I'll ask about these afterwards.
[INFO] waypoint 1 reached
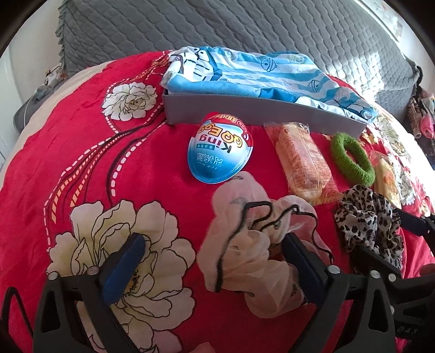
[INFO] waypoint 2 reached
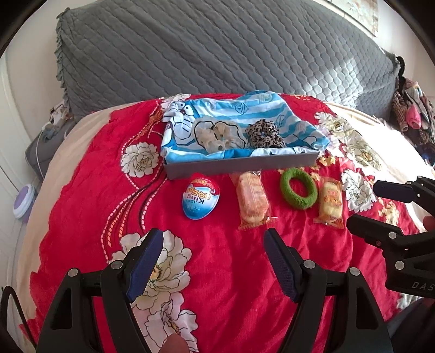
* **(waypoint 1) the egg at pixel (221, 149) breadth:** 4.7 cm
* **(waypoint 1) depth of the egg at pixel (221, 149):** 12.0 cm
